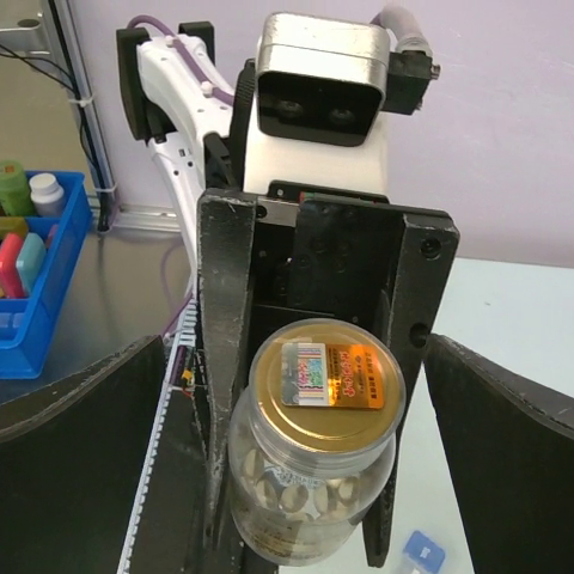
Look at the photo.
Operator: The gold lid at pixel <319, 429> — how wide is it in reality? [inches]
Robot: 1.6 in or so.
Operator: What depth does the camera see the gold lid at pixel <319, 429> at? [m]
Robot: Estimated at 0.114 m.
